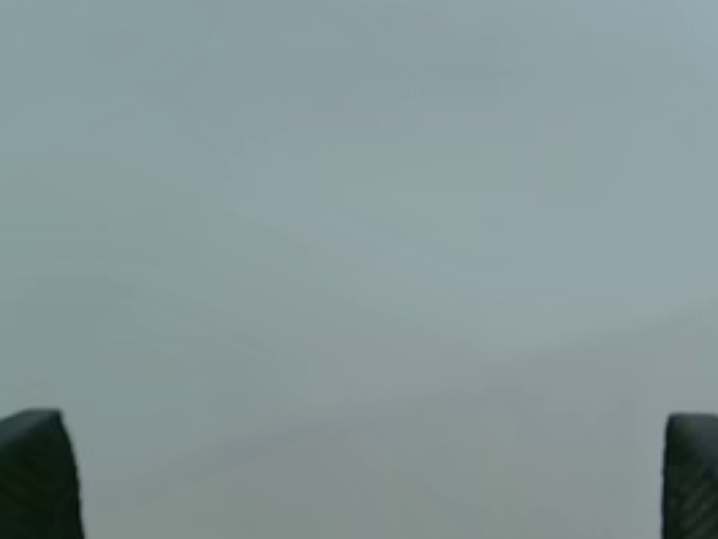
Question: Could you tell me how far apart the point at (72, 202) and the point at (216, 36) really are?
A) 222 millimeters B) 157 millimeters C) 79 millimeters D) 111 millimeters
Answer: C

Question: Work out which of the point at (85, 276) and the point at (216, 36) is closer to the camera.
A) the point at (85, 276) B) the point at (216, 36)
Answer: B

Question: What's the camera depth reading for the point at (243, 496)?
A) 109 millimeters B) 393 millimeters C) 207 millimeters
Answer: B

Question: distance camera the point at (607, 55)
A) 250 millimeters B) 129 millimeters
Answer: A

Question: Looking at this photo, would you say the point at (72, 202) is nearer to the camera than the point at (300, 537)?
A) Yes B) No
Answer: A

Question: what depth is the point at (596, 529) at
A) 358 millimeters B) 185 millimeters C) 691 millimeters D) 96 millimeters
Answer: A

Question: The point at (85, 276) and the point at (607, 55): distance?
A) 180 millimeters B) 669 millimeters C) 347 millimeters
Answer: A

